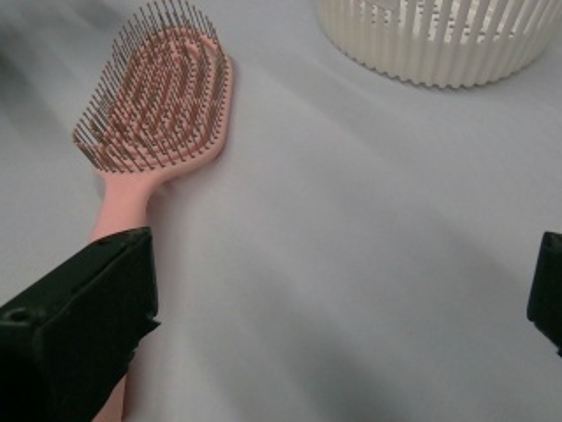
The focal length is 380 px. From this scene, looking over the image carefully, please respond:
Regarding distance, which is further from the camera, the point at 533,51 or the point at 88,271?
the point at 533,51

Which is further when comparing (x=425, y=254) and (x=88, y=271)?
(x=425, y=254)

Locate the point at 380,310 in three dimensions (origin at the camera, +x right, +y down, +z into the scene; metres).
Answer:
(0.039, 0.039, 0.148)

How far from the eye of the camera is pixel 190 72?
0.747 ft

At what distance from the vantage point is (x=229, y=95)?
22.3 centimetres

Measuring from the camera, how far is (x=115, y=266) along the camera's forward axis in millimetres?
72

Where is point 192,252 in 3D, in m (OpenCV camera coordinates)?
(-0.040, 0.019, 0.176)

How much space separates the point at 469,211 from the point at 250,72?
0.154 metres

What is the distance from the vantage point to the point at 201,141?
198 mm

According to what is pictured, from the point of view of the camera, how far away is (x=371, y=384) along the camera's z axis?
0.134 metres

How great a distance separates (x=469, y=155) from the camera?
0.181m

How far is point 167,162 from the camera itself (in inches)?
7.27

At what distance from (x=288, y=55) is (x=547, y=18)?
141 mm

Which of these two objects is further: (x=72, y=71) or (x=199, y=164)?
(x=72, y=71)

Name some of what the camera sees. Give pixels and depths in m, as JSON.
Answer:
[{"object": "basket", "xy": [445, 34], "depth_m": 0.179}, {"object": "brush", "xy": [155, 97], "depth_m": 0.220}]

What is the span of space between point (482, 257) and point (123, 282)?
0.450 feet

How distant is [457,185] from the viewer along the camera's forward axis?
17.3 cm

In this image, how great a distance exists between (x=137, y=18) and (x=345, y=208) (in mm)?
232
